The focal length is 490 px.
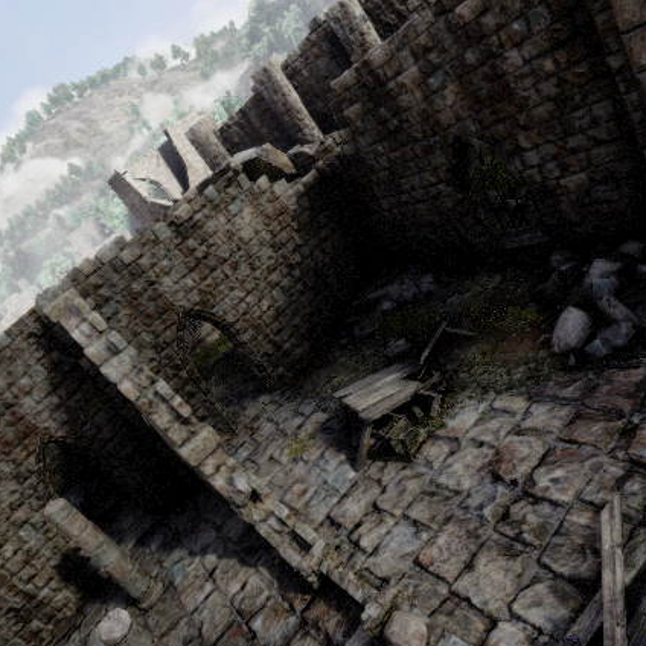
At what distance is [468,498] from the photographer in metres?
8.71

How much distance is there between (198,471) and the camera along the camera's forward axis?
1030 cm

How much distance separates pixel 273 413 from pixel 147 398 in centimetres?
658

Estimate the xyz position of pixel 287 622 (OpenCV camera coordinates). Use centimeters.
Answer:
(-68, 534, 851)

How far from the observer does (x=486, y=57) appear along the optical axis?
1069cm

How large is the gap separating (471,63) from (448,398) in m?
7.17

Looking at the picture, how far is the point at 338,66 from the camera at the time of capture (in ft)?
73.9

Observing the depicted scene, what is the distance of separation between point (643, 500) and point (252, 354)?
10759mm

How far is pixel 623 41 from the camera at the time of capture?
8687mm

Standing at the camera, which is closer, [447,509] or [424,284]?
[447,509]

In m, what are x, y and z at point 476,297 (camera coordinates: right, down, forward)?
(3.93, -0.65, 13.55)

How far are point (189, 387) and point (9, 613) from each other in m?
7.58

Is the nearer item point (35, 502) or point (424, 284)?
point (35, 502)

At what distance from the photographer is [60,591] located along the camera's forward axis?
40.7ft

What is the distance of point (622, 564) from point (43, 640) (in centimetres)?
1387

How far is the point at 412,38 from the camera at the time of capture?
449 inches

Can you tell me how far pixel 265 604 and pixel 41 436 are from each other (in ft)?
24.5

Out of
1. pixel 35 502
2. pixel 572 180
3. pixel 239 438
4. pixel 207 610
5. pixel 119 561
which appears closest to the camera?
pixel 207 610

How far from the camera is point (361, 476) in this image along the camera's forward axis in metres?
10.7

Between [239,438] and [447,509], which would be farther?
[239,438]

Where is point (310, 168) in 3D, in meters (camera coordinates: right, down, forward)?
(-0.54, -5.18, 16.64)

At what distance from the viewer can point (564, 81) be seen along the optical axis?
10.1 meters

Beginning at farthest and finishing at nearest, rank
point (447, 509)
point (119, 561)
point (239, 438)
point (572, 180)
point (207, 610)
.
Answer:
point (239, 438) > point (572, 180) > point (119, 561) > point (207, 610) > point (447, 509)
